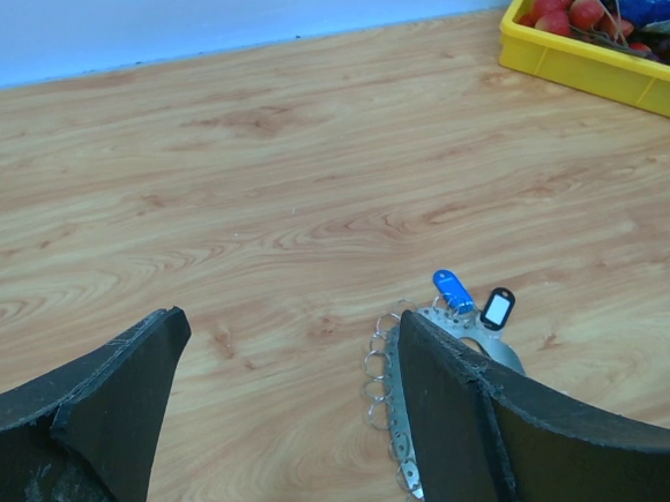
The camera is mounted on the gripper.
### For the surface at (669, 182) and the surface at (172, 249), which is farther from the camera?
surface at (669, 182)

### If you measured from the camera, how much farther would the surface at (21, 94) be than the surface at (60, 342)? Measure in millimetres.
184

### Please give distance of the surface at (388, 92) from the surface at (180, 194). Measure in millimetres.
295

